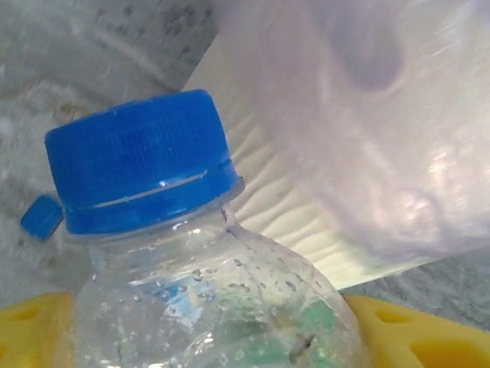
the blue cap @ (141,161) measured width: 20 millimeters
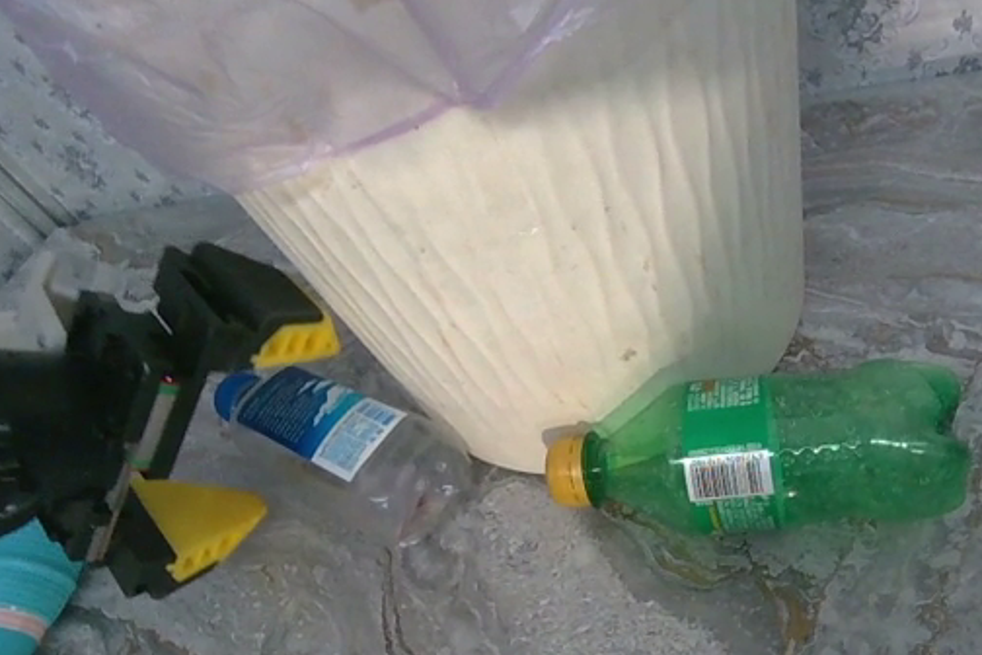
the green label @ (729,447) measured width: 36 millimeters
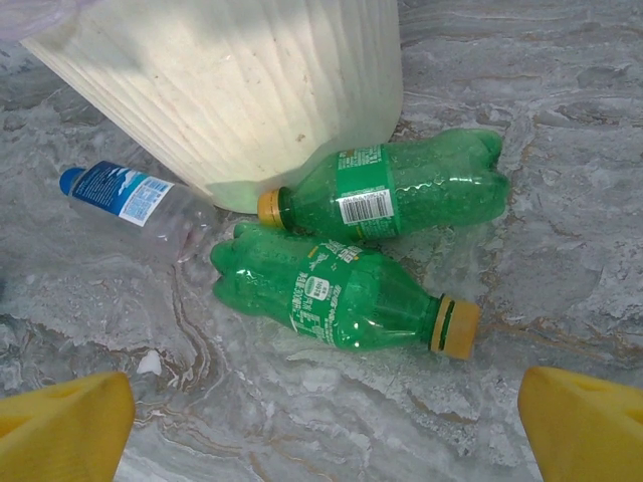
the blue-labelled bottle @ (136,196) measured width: 53 millimeters
